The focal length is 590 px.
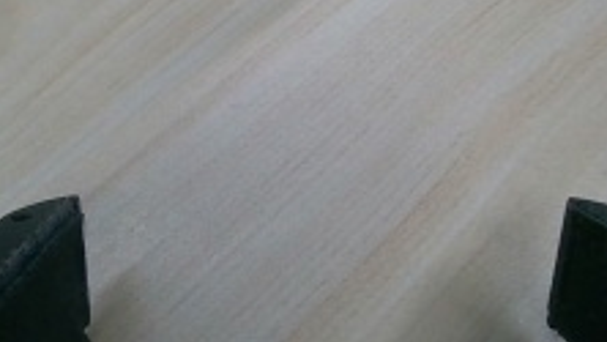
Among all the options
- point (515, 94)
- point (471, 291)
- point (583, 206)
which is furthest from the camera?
point (515, 94)

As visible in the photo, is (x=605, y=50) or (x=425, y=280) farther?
(x=605, y=50)

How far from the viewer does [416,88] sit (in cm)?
13.3

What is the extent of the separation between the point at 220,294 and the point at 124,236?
22 millimetres

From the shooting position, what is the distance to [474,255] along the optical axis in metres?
0.12

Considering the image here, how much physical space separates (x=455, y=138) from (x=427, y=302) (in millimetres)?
37

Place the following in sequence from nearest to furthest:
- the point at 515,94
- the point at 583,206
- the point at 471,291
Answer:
the point at 583,206 < the point at 471,291 < the point at 515,94

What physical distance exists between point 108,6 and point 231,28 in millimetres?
30

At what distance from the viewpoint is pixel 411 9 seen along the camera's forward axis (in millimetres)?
144

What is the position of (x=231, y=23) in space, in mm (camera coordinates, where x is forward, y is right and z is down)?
(138, -17, -34)

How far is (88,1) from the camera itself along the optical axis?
0.453ft

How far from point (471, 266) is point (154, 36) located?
8.5 cm

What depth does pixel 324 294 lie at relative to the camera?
111 millimetres

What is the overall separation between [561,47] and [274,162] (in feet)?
0.24

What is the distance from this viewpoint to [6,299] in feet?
0.21

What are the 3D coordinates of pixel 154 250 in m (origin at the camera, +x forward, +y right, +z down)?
(0.112, -0.029, 0.015)

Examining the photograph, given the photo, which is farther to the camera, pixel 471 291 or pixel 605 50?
pixel 605 50

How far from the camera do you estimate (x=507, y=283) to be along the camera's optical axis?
0.12 meters

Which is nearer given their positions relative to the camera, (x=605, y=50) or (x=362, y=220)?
(x=362, y=220)

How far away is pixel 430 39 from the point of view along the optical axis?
5.51 inches

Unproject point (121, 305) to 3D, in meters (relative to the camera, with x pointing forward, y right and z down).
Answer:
(0.107, -0.034, 0.025)

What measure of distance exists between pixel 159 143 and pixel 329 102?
0.123ft

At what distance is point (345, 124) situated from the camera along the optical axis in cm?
12.8
